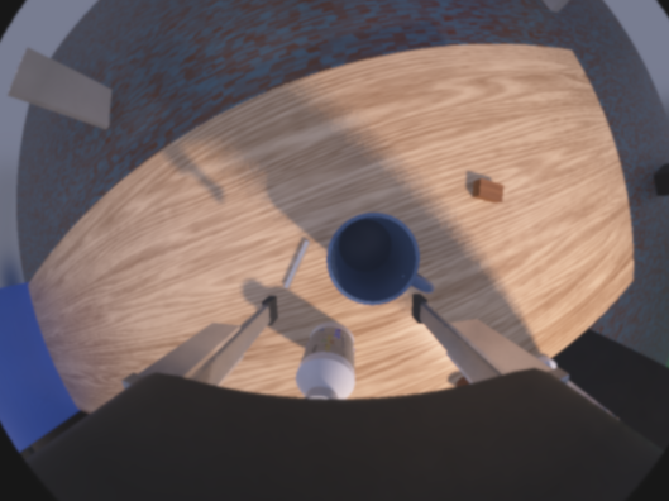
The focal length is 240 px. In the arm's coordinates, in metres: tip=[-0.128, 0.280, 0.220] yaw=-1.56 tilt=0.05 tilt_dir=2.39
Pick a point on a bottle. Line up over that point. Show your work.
Bottle: pixel (328, 363)
Where the gripper would land: (348, 268)
Gap right in the image ≈ -0.018 m
Gap up in the image ≈ -0.073 m
Image right, in the arm's axes = (cos(yaw), sin(yaw)) = (cos(-1.56), sin(-1.56)) = (0.011, -1.000)
Image up, in the arm's axes = (-sin(yaw), cos(yaw)) = (1.000, 0.011)
Move = gap right · image right + gap up · image up = -0.018 · (0.011, -1.000) + (-0.073) · (1.000, 0.011) = (-0.073, 0.017) m
Goal = tip + move = (-0.128, 0.280) + (-0.073, 0.017) = (-0.201, 0.297) m
Length of the move = √((-0.073)² + 0.017²) = 0.075 m
Lined up before moving (within 0.02 m)? 0.075 ≥ 0.02, so no
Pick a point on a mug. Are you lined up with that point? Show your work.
Mug: pixel (372, 254)
Where the gripper would land: (348, 268)
Gap right in the image ≈ 0.028 m
Gap up in the image ≈ 0.017 m
Image right, in the arm's axes = (cos(yaw), sin(yaw)) = (cos(-1.56), sin(-1.56)) = (0.011, -1.000)
Image up, in the arm's axes = (-sin(yaw), cos(yaw)) = (1.000, 0.011)
Move = gap right · image right + gap up · image up = 0.028 · (0.011, -1.000) + 0.017 · (1.000, 0.011) = (0.017, -0.028) m
Goal = tip + move = (-0.128, 0.280) + (0.017, -0.028) = (-0.111, 0.252) m
Length of the move = √(0.017² + (-0.028)²) = 0.033 m
Lined up (within 0.02 m)? 0.033 ≥ 0.02, so no
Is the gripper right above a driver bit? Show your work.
Driver bit: pixel (296, 263)
Where the gripper would land: (348, 268)
Gap right in the image ≈ -0.061 m
Gap up in the image ≈ 0.007 m
Image right, in the arm's axes = (cos(yaw), sin(yaw)) = (cos(-1.56), sin(-1.56)) = (0.011, -1.000)
Image up, in the arm's axes = (-sin(yaw), cos(yaw)) = (1.000, 0.011)
Move = gap right · image right + gap up · image up = -0.061 · (0.011, -1.000) + 0.007 · (1.000, 0.011) = (0.006, 0.061) m
Goal = tip + move = (-0.128, 0.280) + (0.006, 0.061) = (-0.122, 0.341) m
Length of the move = √(0.006² + 0.061²) = 0.061 m
Lined up (within 0.02 m)? 0.061 ≥ 0.02, so no
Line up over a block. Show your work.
Block: pixel (487, 190)
Where the gripper would land: (348, 268)
Gap right in the image ≈ 0.172 m
Gap up in the image ≈ 0.093 m
Image right, in the arm's axes = (cos(yaw), sin(yaw)) = (cos(-1.56), sin(-1.56)) = (0.011, -1.000)
Image up, in the arm's axes = (-sin(yaw), cos(yaw)) = (1.000, 0.011)
Move = gap right · image right + gap up · image up = 0.172 · (0.011, -1.000) + 0.093 · (1.000, 0.011) = (0.095, -0.171) m
Goal = tip + move = (-0.128, 0.280) + (0.095, -0.171) = (-0.033, 0.109) m
Length of the move = √(0.095² + (-0.171)²) = 0.196 m
Lined up before moving (within 0.02 m)? 0.196 ≥ 0.02, so no
